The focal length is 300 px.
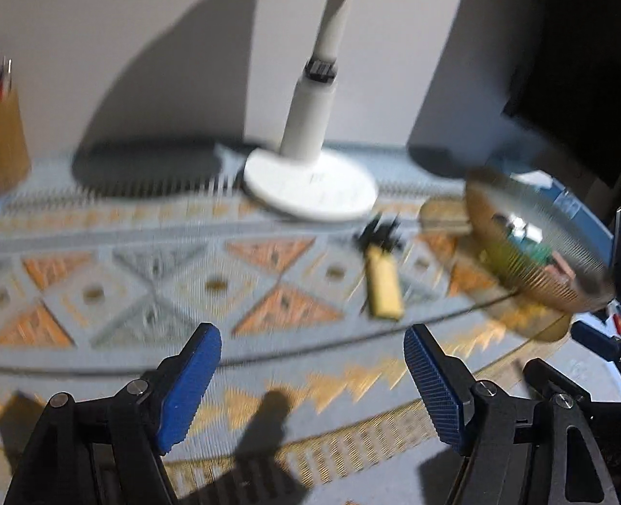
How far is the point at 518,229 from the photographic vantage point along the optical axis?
0.352 meters

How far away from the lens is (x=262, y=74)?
323mm

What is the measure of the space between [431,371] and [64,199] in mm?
354

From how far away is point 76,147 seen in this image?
11.47 inches

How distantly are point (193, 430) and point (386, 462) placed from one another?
0.375ft

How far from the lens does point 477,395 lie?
0.069 meters

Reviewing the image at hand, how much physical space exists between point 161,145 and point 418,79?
38.5 cm

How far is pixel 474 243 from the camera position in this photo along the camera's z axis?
0.345 metres

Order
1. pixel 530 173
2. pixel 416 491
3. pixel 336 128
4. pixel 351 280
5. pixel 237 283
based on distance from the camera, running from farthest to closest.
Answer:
pixel 530 173 → pixel 336 128 → pixel 351 280 → pixel 237 283 → pixel 416 491

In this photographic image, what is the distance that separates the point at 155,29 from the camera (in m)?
0.236

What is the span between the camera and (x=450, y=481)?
0.134 metres

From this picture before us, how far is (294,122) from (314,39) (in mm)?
122

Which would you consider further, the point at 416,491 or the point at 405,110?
the point at 405,110

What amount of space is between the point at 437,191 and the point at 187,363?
43.5 centimetres

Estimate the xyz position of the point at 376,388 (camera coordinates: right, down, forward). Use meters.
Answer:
(0.044, 0.091, 0.181)

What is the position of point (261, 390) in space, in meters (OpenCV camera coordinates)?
(-0.029, 0.084, 0.164)

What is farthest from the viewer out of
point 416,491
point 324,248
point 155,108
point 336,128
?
point 336,128

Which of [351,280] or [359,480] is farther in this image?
[351,280]

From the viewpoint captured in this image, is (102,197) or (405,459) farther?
(102,197)

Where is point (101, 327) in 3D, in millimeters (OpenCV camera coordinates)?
(-143, 51, 162)

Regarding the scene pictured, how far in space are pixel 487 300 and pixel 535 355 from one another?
83 mm

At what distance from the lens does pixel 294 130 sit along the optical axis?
32.0 centimetres

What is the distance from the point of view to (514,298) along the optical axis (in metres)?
0.282
